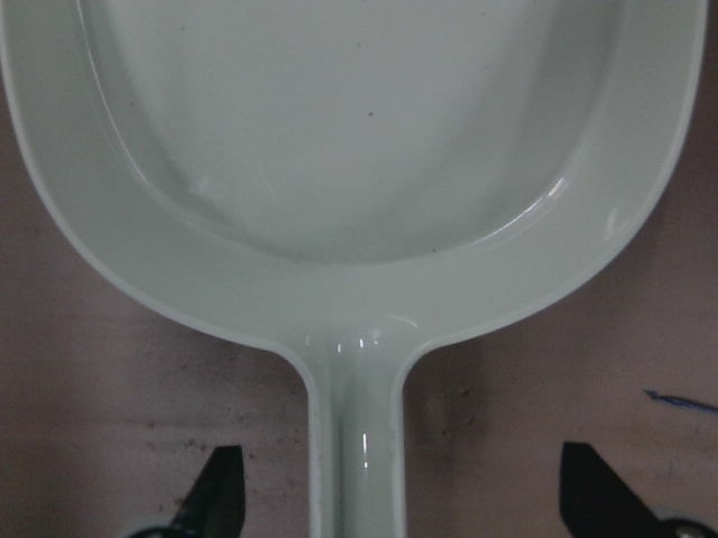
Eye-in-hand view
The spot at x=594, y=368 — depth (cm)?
Roughly 23.1 centimeters.
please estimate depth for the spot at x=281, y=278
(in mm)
Roughly 213 millimeters.
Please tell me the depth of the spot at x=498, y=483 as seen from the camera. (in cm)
Roughly 24.3 centimeters.
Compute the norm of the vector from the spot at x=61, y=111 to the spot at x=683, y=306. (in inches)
Roughly 10.3 inches.
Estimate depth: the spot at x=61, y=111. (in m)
Roughly 0.190 meters.
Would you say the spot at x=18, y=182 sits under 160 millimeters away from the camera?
No.
